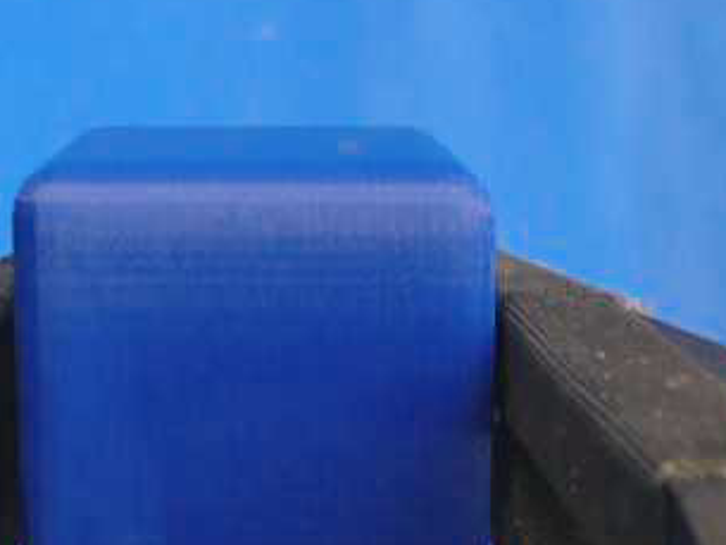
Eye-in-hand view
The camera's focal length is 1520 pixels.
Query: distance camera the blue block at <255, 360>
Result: 12.2 cm
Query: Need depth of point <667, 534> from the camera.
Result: 9.6 cm
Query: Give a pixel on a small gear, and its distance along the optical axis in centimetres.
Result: no small gear in this image
